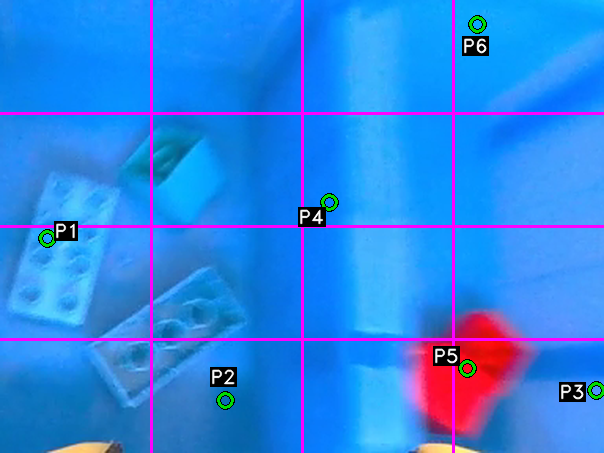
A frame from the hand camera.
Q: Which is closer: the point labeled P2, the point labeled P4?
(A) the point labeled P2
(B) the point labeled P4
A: (B)
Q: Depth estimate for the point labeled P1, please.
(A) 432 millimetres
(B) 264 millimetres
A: (B)
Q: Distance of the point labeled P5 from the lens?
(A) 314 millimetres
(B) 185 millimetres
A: (A)
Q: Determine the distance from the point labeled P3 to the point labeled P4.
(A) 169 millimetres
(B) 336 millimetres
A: (A)
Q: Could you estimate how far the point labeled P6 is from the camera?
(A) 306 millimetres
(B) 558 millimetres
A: (A)
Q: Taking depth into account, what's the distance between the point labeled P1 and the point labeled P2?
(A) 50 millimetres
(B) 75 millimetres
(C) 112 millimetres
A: (C)
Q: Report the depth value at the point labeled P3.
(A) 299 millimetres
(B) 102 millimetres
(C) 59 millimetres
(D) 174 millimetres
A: (A)
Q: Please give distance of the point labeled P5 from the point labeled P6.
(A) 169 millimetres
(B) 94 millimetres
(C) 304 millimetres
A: (A)
